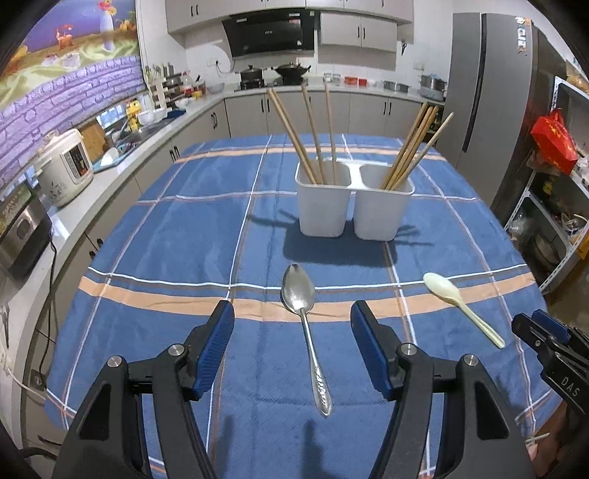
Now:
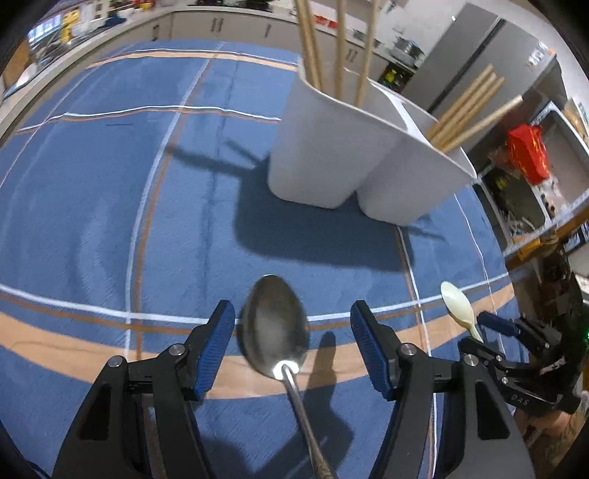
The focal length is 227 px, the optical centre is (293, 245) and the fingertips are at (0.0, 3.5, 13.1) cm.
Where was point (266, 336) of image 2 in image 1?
[292, 291]
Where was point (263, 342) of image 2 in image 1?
[292, 295]
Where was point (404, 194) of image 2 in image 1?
[371, 222]
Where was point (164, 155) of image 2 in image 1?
[246, 220]
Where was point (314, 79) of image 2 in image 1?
[309, 173]
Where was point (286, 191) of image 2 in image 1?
[309, 232]
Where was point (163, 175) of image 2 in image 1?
[247, 229]
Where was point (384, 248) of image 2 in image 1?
[371, 255]
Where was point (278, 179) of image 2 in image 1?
[302, 226]
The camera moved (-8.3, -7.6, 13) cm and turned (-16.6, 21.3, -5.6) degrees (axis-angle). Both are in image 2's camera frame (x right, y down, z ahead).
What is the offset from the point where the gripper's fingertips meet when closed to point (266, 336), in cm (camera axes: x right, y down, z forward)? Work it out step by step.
Same point in image 1: (292, 291)
Lens distortion: small
Corrected for the turn = (292, 291) rotated by (16.6, -21.3, 5.6) degrees = (202, 220)
Parallax in y = 220 - 336 = -116 px
Pixels from centre = 220 - 245 = -25 px
Depth = (focal length × move down - pixels from centre × move ahead) / parallax = (227 × (-7.6) - (-25) × 13) / (-116) = (-1725.2 - (-325)) / (-116) = -1400.2 / (-116) = 12.1 cm
Right of the camera ≈ -1.5 cm
Down from the camera ≈ 5.1 cm
Offset = (right, down, depth) - fingertips = (-1.5, 5.1, 12.1) - (0.0, 3.5, 13.1) = (-1.5, 1.6, -1.0) cm
Between the fingers? maybe
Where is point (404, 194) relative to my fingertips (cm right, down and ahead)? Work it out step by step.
Same point in image 1: (371, 222)
Lens distortion: noticeable, but triangulation still works here
Corrected for the turn = (371, 222) rotated by (16.6, -21.3, 5.6) degrees = (291, 158)
Parallax in x = 291 - 404 = -113 px
Pixels from centre = 291 - 293 = -2 px
Depth = (focal length × move right - pixels from centre × move ahead) / parallax = (227 × (-8.3) - (-2) × 13) / (-113) = (-1884.1 - (-26)) / (-113) = -1858.1 / (-113) = 16.4 cm
Right of the camera ≈ 9.0 cm
Down from the camera ≈ -4.1 cm
Offset = (right, down, depth) - fingertips = (9.0, -4.1, 16.4) - (0.0, 3.5, 13.1) = (9.0, -7.6, 3.3) cm
Between the fingers? no
